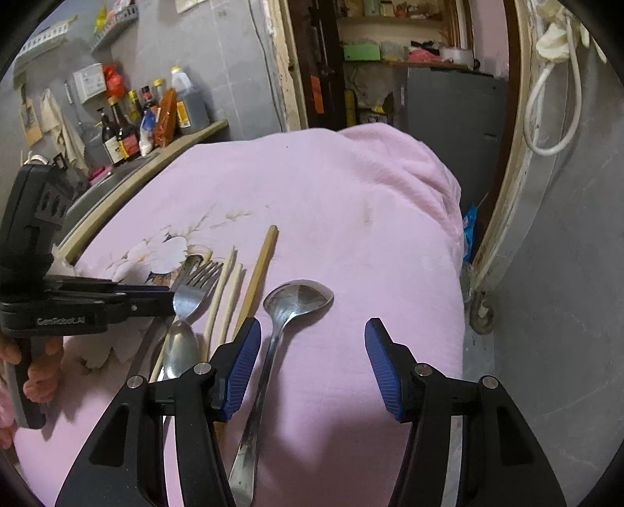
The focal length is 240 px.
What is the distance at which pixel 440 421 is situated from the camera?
1.93 inches

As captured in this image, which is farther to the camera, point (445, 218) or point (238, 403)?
point (445, 218)

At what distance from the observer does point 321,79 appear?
1070 mm

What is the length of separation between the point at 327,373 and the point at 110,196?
60.1 centimetres

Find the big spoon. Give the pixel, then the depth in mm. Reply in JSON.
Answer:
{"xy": [296, 300], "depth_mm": 144}

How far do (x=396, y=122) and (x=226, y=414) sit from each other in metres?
1.415

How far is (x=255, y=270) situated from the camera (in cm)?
17.4

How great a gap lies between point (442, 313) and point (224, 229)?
199mm

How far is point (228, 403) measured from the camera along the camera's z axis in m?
0.067

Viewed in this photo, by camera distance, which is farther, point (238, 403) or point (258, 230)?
point (258, 230)

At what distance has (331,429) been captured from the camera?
0.309ft

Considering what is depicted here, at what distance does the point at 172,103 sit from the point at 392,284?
31.25 inches

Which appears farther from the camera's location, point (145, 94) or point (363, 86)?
point (363, 86)

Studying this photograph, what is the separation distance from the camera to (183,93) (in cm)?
52.5

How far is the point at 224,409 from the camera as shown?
0.063 metres

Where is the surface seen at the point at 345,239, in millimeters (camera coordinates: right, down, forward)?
(27, -16, 183)

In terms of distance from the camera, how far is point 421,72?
630mm

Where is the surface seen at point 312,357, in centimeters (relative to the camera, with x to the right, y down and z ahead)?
(0.2, 5.3, 12.4)
